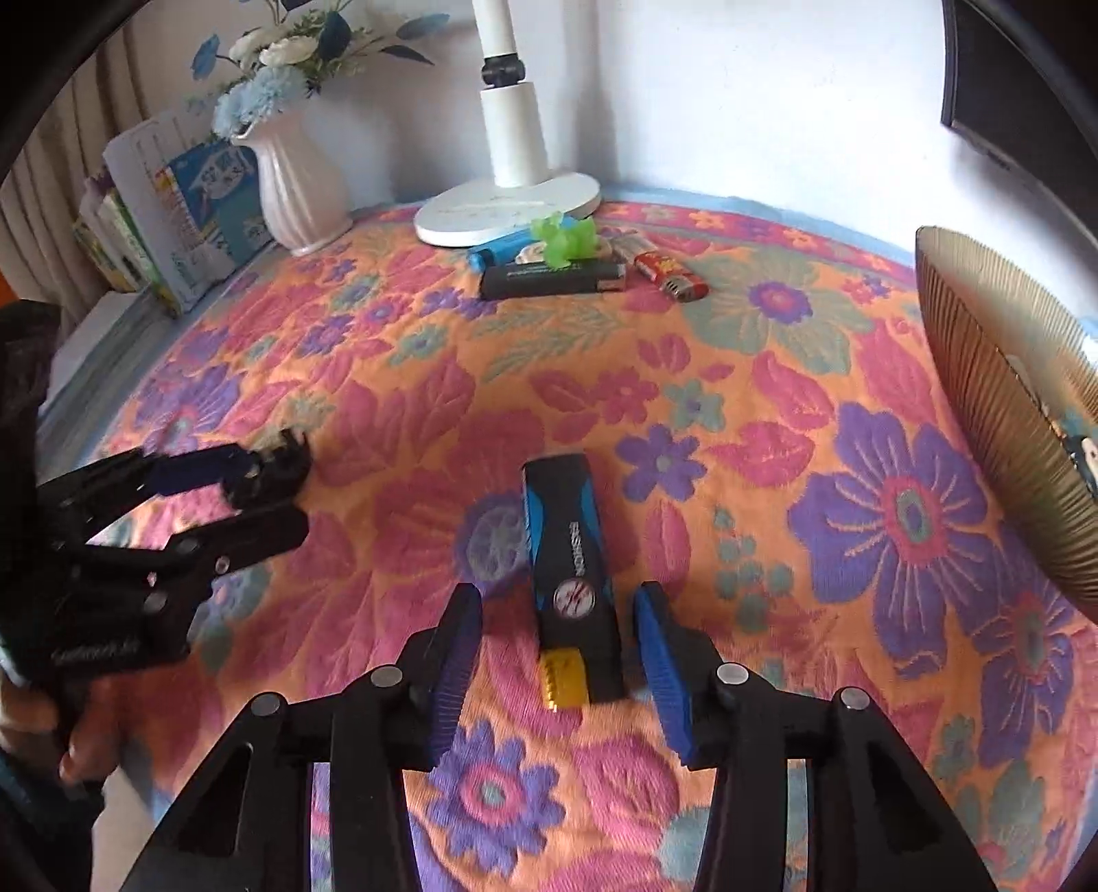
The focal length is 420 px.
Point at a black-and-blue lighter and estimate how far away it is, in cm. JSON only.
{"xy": [574, 570], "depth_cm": 11.5}
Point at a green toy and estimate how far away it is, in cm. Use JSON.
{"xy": [567, 237], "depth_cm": 20.1}
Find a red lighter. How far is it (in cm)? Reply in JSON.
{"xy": [670, 273], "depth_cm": 20.3}
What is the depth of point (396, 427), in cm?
17.0
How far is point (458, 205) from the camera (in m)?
0.289
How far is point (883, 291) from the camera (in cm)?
20.4
